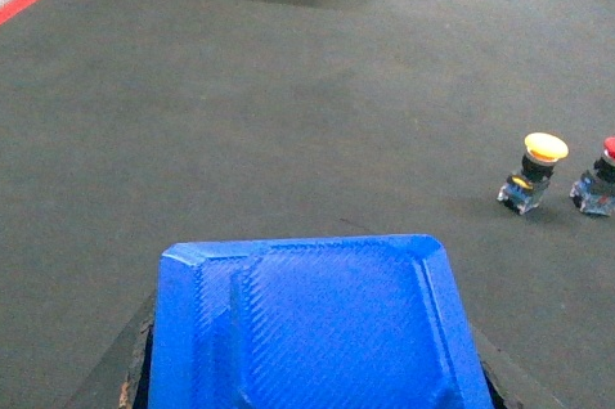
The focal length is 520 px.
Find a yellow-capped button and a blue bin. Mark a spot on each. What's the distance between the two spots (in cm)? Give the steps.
Yellow-capped button: pixel (544, 147), depth ≈ 50.2 cm
Blue bin: pixel (315, 365), depth ≈ 6.5 cm
Difference in the image plane ≈ 28.3 cm
Depth difference = 50.2 - 6.5 = 43.7 cm
Straight-line distance = √(difference in the image plane² + depth difference²) = √(28.3² + 43.7²) = 52.1 cm
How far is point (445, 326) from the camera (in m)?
0.072
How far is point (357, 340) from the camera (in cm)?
6.8
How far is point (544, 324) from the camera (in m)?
0.427
